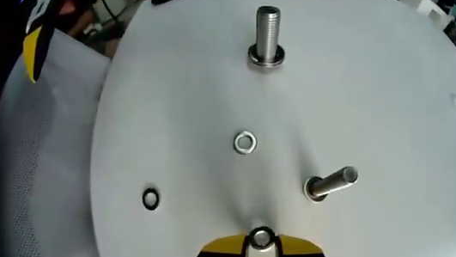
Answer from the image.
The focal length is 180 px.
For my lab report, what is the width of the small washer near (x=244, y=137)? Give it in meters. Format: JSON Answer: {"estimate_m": 0.018}
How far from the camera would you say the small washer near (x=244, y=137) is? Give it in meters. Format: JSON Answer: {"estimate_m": 0.146}
